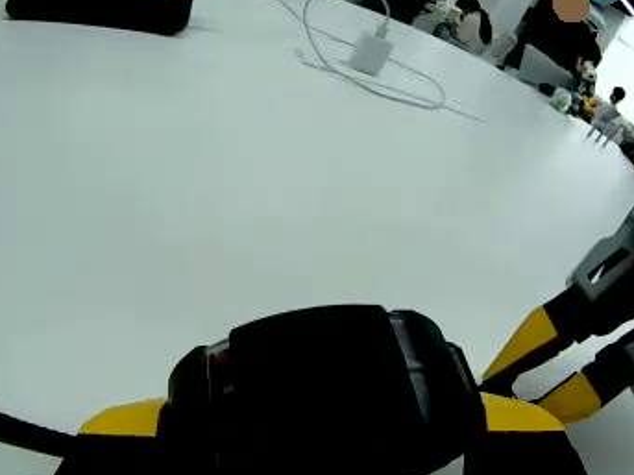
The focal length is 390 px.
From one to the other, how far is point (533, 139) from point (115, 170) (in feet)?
2.20

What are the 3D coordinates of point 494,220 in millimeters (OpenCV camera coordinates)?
(161, -14, 329)

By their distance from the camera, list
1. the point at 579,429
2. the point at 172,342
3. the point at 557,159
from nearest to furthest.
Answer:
the point at 172,342 < the point at 579,429 < the point at 557,159

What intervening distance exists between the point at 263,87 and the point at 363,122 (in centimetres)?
10.2

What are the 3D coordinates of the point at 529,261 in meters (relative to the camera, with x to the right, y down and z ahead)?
(0.184, 0.022, 0.304)

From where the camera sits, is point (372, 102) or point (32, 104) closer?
point (32, 104)

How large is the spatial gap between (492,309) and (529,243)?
0.416ft

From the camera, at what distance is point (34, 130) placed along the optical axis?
0.20 metres

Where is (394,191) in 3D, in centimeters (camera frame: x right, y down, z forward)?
(6.0, -3.6, 29.9)

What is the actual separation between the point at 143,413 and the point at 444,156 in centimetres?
37.3

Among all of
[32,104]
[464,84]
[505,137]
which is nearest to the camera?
[32,104]

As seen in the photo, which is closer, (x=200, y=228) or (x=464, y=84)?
(x=200, y=228)

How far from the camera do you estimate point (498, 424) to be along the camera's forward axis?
0.09 m

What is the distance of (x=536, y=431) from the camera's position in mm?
79

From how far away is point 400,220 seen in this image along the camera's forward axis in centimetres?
27.3

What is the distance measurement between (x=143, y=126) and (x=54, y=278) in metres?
0.14

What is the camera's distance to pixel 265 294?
189 mm

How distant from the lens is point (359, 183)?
11.31 inches

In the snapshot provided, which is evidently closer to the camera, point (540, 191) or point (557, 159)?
point (540, 191)

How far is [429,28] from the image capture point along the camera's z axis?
301.7 cm

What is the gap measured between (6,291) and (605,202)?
0.80m

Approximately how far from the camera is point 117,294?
157mm

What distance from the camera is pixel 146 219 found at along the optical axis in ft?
0.63
